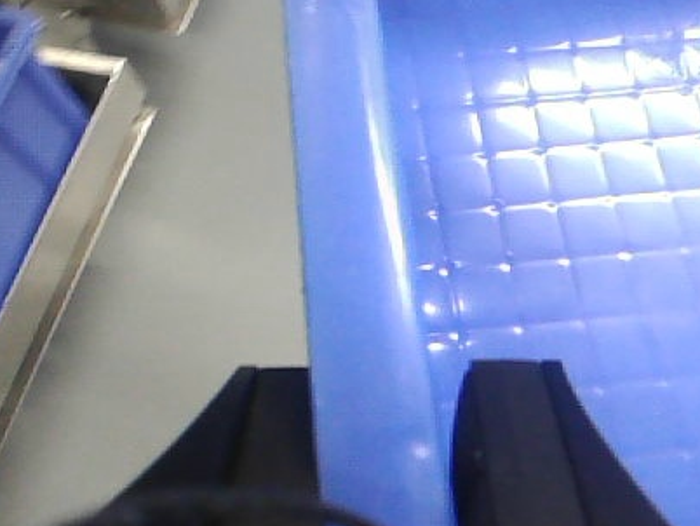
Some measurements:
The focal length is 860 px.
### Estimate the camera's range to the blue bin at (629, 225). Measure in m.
0.283 m from the camera.

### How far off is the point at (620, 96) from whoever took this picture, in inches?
Around 11.9 in.

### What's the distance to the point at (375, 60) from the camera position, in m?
0.132 m or so.

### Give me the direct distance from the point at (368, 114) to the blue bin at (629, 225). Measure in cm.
I'd say 18.2 cm.

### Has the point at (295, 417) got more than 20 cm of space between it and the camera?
no

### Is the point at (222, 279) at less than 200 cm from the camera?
yes

